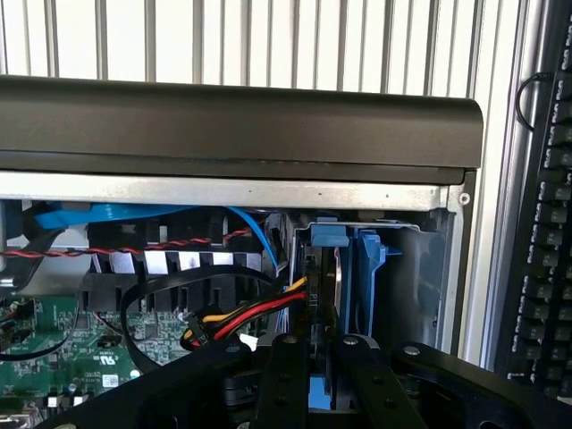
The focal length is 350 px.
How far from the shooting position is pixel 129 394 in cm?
7.8

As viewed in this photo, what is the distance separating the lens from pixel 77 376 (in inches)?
12.06

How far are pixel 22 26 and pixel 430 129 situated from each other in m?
0.336

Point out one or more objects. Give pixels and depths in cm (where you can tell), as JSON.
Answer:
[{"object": "disk", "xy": [332, 280], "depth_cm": 16.9}, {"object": "keyboard", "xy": [545, 223], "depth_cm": 30.5}, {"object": "blue data cable", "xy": [135, 214]}]

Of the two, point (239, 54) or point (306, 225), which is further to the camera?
point (239, 54)

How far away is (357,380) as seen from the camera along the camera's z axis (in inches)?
3.26

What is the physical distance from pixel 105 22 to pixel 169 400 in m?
0.321

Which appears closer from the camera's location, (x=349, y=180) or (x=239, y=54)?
(x=349, y=180)

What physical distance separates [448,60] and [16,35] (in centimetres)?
37.0

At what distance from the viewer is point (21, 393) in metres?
0.305

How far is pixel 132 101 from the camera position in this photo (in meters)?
0.136

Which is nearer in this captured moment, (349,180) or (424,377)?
(424,377)

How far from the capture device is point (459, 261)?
0.502ft

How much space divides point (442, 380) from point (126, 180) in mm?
129

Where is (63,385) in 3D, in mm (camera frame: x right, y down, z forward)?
(-196, 148, 306)

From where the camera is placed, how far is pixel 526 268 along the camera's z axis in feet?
1.049

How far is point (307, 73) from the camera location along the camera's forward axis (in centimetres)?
30.8

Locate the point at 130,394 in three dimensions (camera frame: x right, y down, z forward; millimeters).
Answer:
(-35, 39, 78)
